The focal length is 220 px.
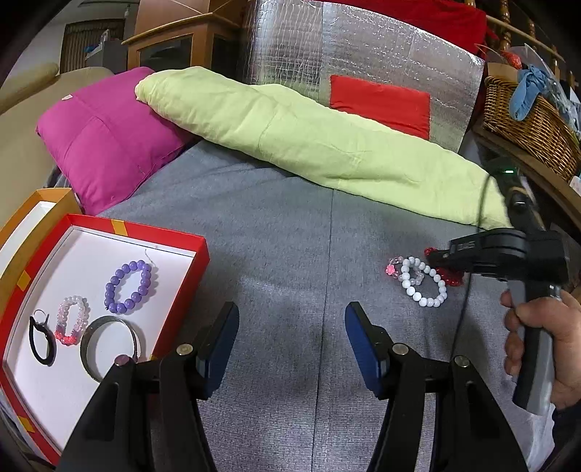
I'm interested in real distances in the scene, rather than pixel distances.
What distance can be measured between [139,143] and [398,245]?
1.478 feet

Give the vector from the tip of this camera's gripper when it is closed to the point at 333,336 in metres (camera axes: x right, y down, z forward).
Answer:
(0.037, 0.039, 0.047)

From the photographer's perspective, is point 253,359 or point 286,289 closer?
point 253,359

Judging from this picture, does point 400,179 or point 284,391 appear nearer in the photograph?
point 284,391

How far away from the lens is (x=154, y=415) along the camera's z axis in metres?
0.102

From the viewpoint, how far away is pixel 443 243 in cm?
29.2

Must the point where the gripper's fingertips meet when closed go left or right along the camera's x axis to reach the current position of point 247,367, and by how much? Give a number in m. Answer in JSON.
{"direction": "left", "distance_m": 0.032}

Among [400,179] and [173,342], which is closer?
[173,342]

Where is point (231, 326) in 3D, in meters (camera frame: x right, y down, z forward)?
(-0.028, 0.037, 0.100)

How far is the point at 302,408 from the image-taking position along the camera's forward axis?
13.0 cm

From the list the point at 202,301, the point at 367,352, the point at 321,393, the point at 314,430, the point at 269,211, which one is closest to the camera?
the point at 367,352

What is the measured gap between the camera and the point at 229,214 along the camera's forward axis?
0.277 meters

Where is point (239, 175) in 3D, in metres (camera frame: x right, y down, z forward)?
(-0.083, -0.121, 0.343)

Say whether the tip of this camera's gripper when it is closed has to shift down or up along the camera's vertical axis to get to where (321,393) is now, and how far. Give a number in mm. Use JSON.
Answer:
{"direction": "down", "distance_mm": 71}

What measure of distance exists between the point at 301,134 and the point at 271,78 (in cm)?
68.8

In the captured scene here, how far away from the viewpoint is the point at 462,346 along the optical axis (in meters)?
0.165

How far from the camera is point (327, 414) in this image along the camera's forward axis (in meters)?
0.127

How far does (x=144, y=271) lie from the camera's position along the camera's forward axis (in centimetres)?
18.1

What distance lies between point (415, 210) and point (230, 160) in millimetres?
348

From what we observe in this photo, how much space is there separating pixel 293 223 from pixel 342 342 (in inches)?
6.25

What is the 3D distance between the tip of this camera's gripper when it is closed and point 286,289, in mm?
77

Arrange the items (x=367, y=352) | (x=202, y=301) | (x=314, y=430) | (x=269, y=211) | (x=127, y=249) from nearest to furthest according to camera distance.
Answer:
(x=367, y=352)
(x=314, y=430)
(x=202, y=301)
(x=127, y=249)
(x=269, y=211)

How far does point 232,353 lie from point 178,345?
0.146 feet

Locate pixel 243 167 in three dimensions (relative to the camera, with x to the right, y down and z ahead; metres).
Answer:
(-0.082, -0.144, 0.371)

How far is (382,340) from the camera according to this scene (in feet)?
0.269

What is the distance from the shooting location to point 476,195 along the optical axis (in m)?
0.337

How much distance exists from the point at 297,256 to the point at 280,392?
0.465ft
